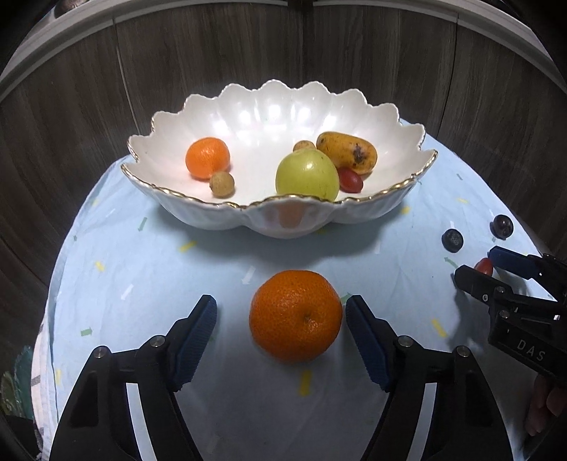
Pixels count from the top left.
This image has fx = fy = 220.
Input: From this vantage point, how far off is pixel [210, 78]? Report lengths in m. Reply in plain English.
Output: Around 0.34 metres.
Input: what is distance of pixel [226, 375] to the camera
Report lengths in m. Reply in plain English.
Output: 0.10 metres from the camera.
Input: Depth to pixel [132, 116], please. Report lengths in m. Reply in plain English.
Output: Maybe 0.28 metres.
Input: What's the depth of pixel [175, 271] in this frame? Report lengths in m. Reply in plain English.
Output: Maybe 0.14 metres.
Input: Depth to pixel [433, 239], please. Report lengths in m. Reply in plain English.
Output: Pixel [433, 239] sits about 0.16 metres away.
Input: Depth estimate for pixel [310, 395], please. Report lengths in m. Reply in plain English.
Output: I'd estimate 0.09 metres.
